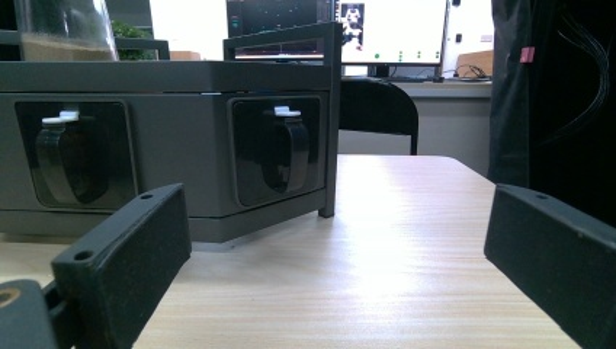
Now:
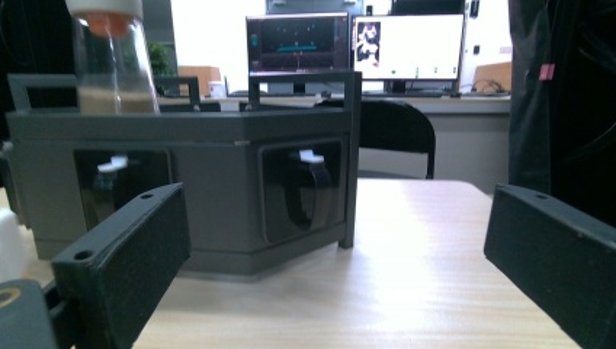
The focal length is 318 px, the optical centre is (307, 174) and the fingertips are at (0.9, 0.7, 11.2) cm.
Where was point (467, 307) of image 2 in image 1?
[450, 269]
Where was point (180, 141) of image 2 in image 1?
[140, 93]
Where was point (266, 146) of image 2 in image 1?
[237, 98]
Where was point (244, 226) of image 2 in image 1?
[213, 186]
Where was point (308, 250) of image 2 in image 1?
[286, 218]
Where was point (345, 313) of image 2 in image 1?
[323, 278]
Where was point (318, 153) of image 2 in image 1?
[295, 109]
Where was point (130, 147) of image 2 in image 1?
[81, 99]
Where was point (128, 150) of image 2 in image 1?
[79, 102]
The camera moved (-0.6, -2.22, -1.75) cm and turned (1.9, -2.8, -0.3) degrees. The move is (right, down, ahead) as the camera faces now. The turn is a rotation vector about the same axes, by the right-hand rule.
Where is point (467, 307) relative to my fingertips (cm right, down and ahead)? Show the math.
In image 1: (450, 269)
Lens distortion: small
Corrected for the turn = (450, 269) rotated by (-1.9, 2.8, 0.3) degrees = (470, 284)
Shift in y = 284 - 307 = -23 px
Pixels from centre = 284 - 174 = 110 px
Depth = (focal length · move down - pixels from centre · move ahead) / shift = (318 · (-2.22) - 110 · (-1.75)) / (-23) = (-705.96 - (-192.5)) / (-23) = -513.46 / (-23) = 22.3 cm
Right of the camera = (x - centre x) · depth / focal length = (467 - 307) · 22.3 / 318 = 11.2 cm
Down from the camera = (y - centre y) · depth / focal length = (307 - 174) · 22.3 / 318 = 9.3 cm
Offset = (right, down, depth) - fingertips = (11.2, 9.3, 22.3) - (0.9, 0.7, 11.2) = (10.3, 8.6, 11.1) cm
Is that point where the fingertips would close? no
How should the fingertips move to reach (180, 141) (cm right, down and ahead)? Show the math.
In image 1: (140, 93)
Lens distortion: small
Corrected for the turn = (140, 93) rotated by (-1.9, 2.8, 0.3) degrees = (161, 105)
Shift in y = 105 - 141 = -36 px
Pixels from centre = 105 - 174 = -69 px
Depth = (focal length · move down - pixels from centre · move ahead) / shift = (318 · (-2.22) - (-69) · (-1.75)) / (-36) = (-705.96 - 120.75) / (-36) = -826.71 / (-36) = 23.0 cm
Right of the camera = (x - centre x) · depth / focal length = (180 - 307) · 23.0 / 318 = -9.2 cm
Down from the camera = (y - centre y) · depth / focal length = (141 - 174) · 23.0 / 318 = -2.4 cm
Offset = (right, down, depth) - fingertips = (-9.2, -2.4, 23.0) - (0.9, 0.7, 11.2) = (-10.1, -3.1, 11.8) cm
Is that point where the fingertips would close? no
